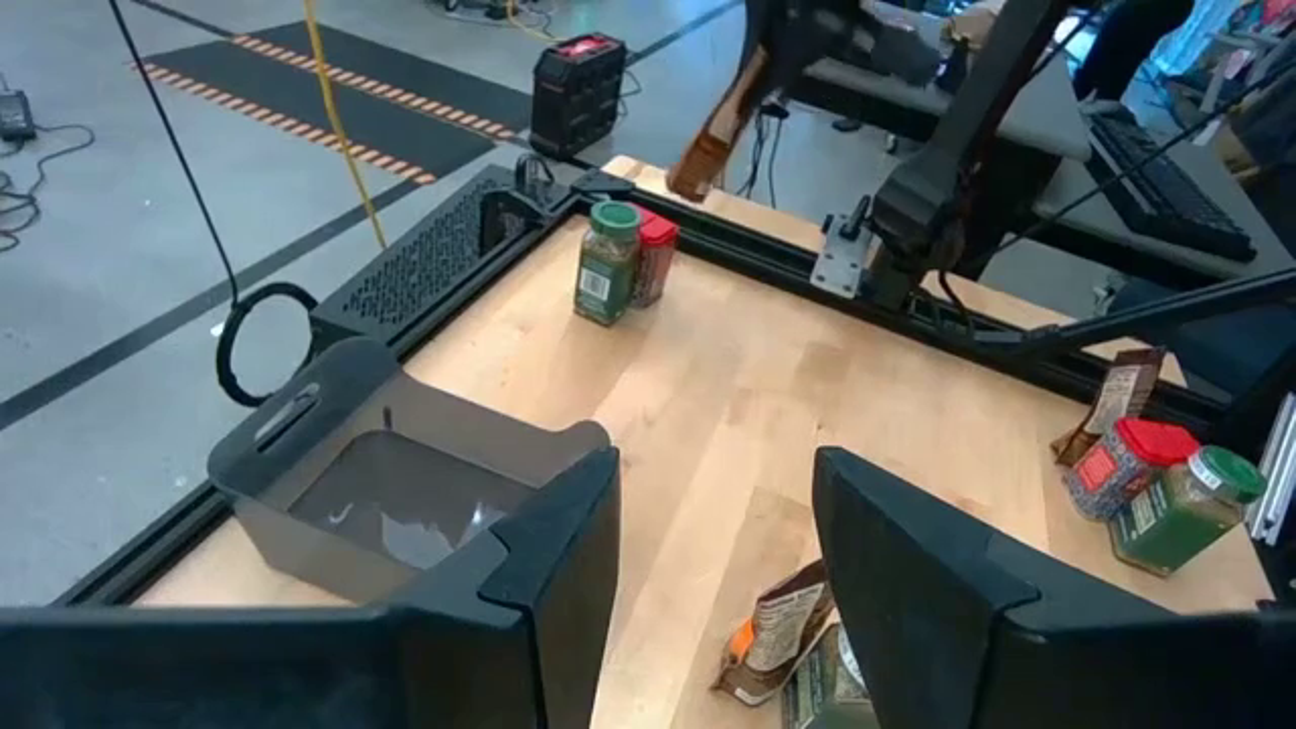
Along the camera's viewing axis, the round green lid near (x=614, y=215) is 0.568 m out.
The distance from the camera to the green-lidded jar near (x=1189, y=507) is 0.476 m.
